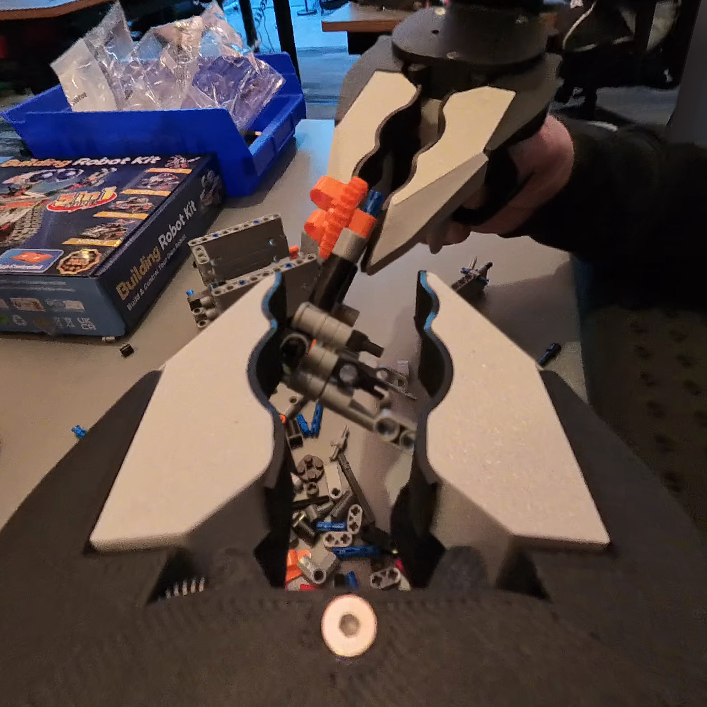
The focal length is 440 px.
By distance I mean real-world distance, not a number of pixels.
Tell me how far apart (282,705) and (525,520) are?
39 mm

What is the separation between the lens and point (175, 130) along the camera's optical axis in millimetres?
447

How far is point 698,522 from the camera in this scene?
21.0cm

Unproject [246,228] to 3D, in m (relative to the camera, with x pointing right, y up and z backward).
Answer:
(-0.081, 0.096, -0.321)

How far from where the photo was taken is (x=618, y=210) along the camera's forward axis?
10.78 inches

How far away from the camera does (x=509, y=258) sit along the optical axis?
0.385m

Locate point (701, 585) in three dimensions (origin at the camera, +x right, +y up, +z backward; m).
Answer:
(0.045, -0.029, -0.059)

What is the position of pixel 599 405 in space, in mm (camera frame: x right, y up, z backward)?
(147, -29, -265)

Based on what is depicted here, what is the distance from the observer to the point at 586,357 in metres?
0.295

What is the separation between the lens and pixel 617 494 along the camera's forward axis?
0.069 m

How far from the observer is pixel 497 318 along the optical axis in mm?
337

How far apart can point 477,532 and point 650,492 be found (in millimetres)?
28

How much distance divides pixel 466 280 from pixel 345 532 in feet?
0.658

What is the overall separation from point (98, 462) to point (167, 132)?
1.580 feet

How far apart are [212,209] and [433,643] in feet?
1.573

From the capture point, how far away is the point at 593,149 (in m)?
0.259

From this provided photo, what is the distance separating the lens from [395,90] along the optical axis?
18.7 cm

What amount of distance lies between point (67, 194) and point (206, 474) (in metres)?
0.452
